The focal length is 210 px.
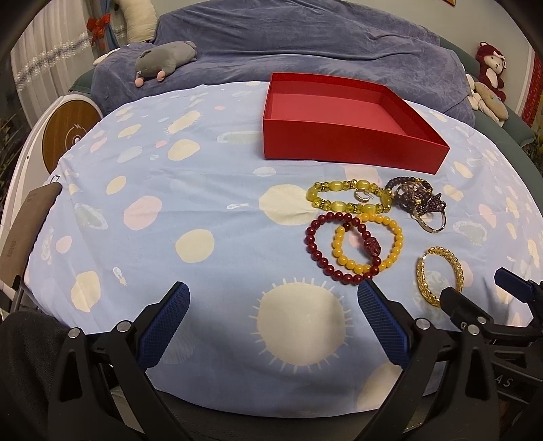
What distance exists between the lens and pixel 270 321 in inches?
5.04

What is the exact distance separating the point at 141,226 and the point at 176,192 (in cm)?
5.1

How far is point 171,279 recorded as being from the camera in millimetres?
145

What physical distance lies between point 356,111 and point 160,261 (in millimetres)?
386

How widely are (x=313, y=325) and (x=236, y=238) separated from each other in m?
0.090

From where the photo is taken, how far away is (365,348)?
112mm

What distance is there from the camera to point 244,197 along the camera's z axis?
0.194 metres

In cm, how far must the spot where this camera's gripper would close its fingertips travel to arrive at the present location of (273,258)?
2.7

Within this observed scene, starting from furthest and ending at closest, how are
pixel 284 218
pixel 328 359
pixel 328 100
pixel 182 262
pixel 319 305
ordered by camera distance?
pixel 328 100
pixel 284 218
pixel 182 262
pixel 319 305
pixel 328 359

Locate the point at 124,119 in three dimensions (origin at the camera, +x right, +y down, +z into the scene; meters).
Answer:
(-0.351, -0.241, 0.362)

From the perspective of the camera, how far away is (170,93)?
1.430ft

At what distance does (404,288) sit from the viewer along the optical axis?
13.7 centimetres

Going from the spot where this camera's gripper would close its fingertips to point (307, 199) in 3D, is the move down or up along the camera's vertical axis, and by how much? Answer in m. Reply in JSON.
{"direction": "up", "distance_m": 0.055}

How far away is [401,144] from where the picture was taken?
0.195 metres

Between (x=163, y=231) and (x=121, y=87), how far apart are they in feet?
3.736

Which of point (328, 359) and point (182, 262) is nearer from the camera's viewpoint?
point (328, 359)

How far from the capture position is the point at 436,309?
12.2 cm

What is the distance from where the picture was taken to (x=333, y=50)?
89.4 centimetres

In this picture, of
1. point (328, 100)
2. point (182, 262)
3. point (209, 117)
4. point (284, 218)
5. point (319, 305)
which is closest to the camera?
point (319, 305)

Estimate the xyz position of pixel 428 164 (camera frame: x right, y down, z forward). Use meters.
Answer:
(0.205, -0.074, 0.211)

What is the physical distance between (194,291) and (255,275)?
0.047 m

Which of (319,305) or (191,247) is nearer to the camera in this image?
(319,305)

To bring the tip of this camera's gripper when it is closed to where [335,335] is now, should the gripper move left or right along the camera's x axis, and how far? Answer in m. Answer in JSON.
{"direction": "right", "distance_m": 0.043}

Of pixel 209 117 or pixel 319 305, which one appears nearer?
pixel 319 305

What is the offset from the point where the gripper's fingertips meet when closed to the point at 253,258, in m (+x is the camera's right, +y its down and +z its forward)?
(-0.014, -0.006, 0.026)

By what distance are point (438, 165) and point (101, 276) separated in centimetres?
40.9

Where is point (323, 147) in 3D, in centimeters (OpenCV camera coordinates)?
(5.6, -8.0, 21.2)
